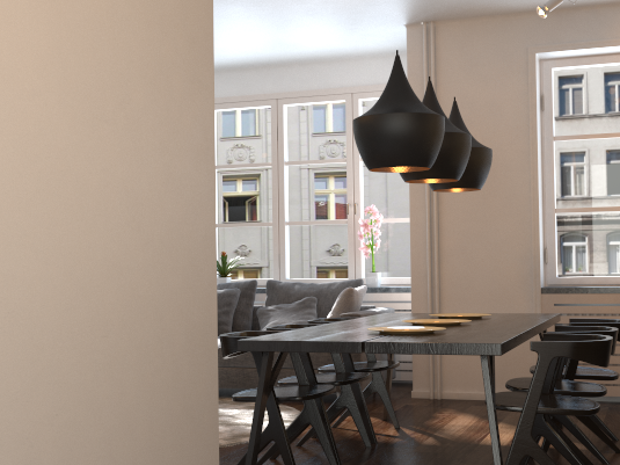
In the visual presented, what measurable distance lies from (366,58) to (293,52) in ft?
2.14

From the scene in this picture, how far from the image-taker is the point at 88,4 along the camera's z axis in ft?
6.83

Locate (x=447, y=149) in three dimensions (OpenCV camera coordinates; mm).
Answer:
(680, -412, 5110)

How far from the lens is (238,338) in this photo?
4.62 m

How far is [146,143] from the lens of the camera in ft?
7.57

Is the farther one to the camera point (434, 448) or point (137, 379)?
point (434, 448)

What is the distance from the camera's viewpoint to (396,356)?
328 inches

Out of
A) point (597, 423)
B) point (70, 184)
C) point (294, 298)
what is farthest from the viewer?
point (294, 298)

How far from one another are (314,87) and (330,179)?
56292mm

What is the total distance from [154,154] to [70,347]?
0.55 metres

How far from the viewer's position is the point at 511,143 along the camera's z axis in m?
7.48

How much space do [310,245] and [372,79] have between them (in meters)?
56.7

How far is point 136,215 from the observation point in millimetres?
2250

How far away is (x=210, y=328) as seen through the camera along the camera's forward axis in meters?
2.61

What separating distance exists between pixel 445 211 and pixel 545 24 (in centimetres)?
151

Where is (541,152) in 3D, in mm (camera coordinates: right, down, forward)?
(1705, -589, 7649)

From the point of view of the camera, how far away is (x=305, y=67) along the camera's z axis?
900cm

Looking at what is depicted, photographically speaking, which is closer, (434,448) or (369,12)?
(434,448)

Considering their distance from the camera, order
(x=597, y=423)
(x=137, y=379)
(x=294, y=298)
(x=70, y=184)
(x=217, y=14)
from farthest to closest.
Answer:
(x=294, y=298)
(x=217, y=14)
(x=597, y=423)
(x=137, y=379)
(x=70, y=184)

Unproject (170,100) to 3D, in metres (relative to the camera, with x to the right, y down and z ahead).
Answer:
(-0.33, -0.31, 2.43)

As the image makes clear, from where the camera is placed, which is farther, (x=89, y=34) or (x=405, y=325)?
(x=405, y=325)

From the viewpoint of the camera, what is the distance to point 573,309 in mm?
7298

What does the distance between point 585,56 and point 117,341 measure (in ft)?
20.1
